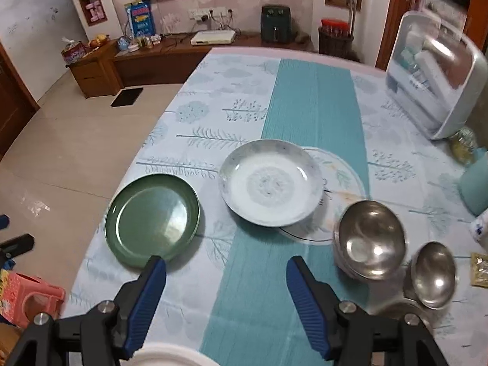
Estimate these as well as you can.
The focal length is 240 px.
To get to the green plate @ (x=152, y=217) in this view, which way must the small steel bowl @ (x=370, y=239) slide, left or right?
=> Left.
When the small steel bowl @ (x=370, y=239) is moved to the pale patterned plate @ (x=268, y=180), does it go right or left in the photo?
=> Left.
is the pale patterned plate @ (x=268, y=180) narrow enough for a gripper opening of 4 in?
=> Nope.
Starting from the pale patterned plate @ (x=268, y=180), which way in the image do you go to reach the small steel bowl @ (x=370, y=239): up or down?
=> Down.
